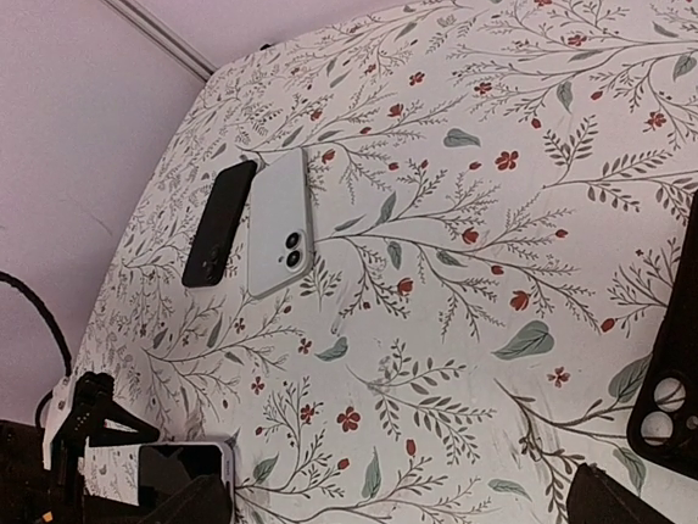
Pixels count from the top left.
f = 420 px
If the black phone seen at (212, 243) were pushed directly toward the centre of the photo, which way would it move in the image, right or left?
Right

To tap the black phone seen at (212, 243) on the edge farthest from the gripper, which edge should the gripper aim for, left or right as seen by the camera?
Left

